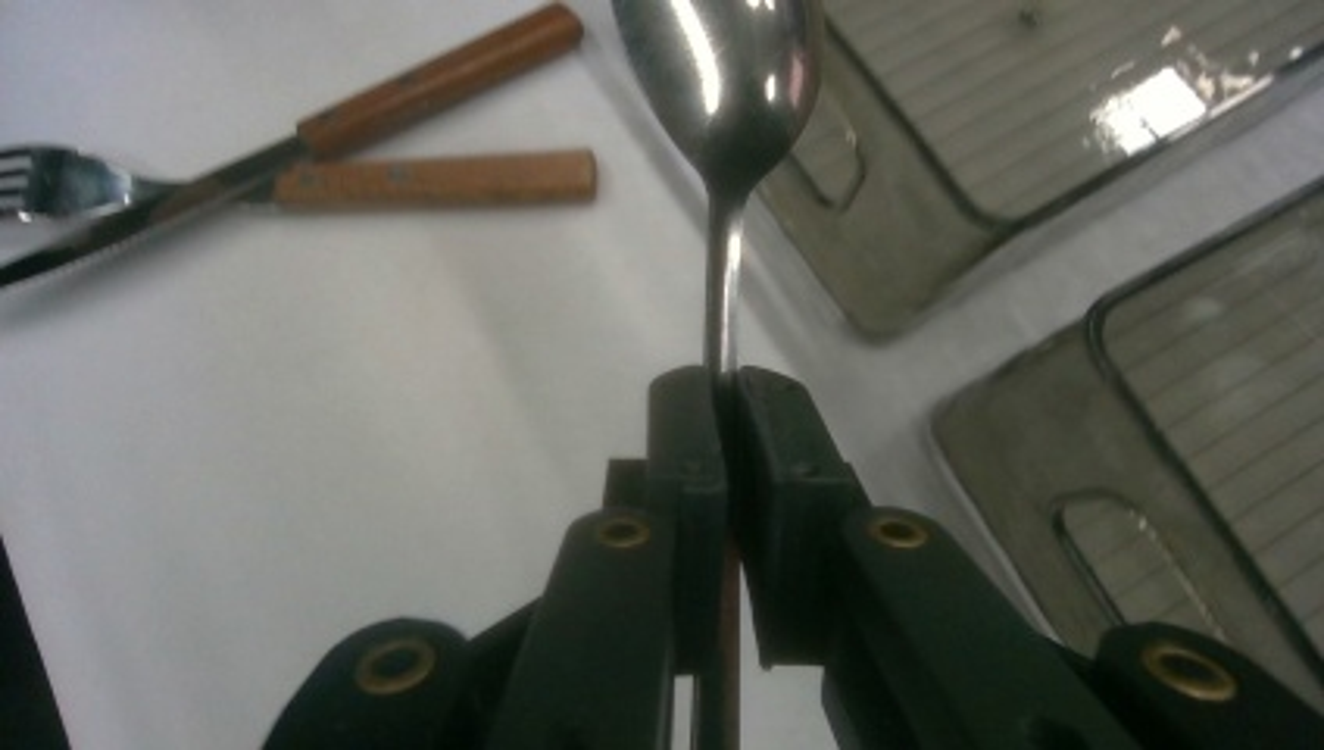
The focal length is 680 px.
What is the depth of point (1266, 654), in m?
0.12
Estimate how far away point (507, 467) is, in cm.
19.6
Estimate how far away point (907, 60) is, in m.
0.24
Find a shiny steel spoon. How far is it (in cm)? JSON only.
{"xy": [722, 54], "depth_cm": 8.6}
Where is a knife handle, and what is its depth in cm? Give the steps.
Location: (538, 35)
Edge pixels: (430, 59), (452, 104)
Apparent size = √((452 − 430)² + (104 − 59)²) = 50 px
Physical size ≈ 1.6 cm
Distance = focal length × physical size / apparent size = 680 × 1.6 / 50 = 21.8 cm
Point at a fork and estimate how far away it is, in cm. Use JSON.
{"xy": [60, 182], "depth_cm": 19.8}
